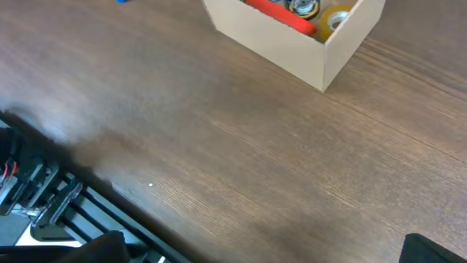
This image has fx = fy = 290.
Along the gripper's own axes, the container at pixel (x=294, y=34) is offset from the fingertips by 2.8 cm right, 4.7 cm up and 24.2 cm forward.
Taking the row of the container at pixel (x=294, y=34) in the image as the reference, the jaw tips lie below it.
